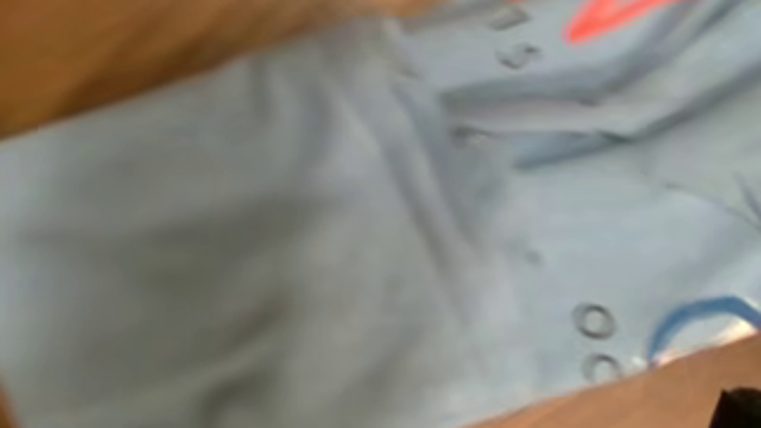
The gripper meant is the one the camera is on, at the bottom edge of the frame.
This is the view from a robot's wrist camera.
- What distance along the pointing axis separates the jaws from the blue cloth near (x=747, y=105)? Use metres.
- approx. 0.205 m
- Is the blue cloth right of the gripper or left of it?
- right
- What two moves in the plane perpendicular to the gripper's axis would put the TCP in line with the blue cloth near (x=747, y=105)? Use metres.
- right 0.157 m; down 0.047 m
